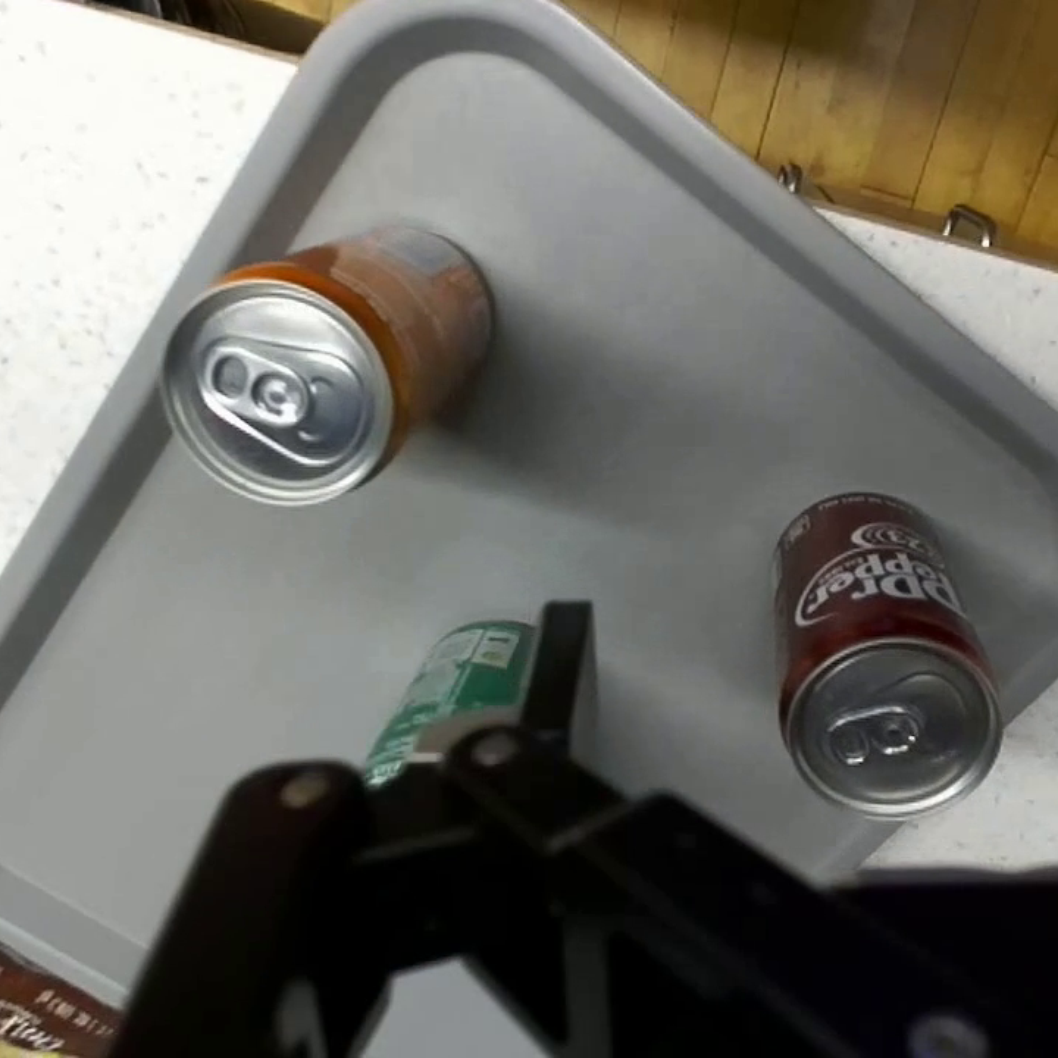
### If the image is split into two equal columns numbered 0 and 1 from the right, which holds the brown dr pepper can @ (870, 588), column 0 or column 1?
column 0

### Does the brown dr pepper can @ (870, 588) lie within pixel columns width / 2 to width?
yes

